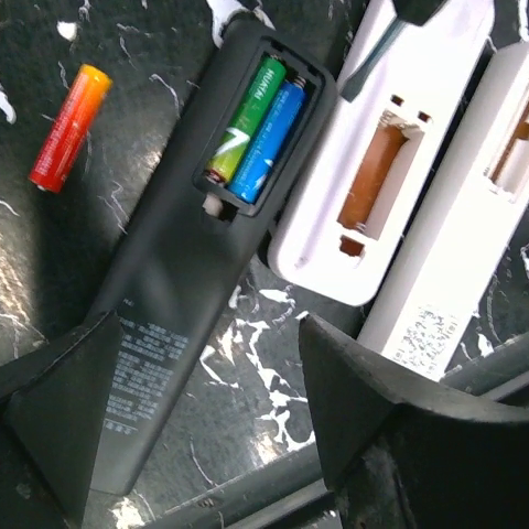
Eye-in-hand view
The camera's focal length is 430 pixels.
Q1. With pixel x growing to the right, is the x of the red-orange battery at <92, 85> minus the x of the blue battery at <252, 171> negative or positive?
A1. negative

Q2. If a marble started at the red-orange battery at <92, 85> and rolled straight toward the left edge of the photo, would it cross the photo's centre line?
A2. no

Q3. If y increases upward from the bottom of the image, is the y of the blue battery at <252, 171> minus the y of the green battery at <266, 85> positive or negative?
A3. negative

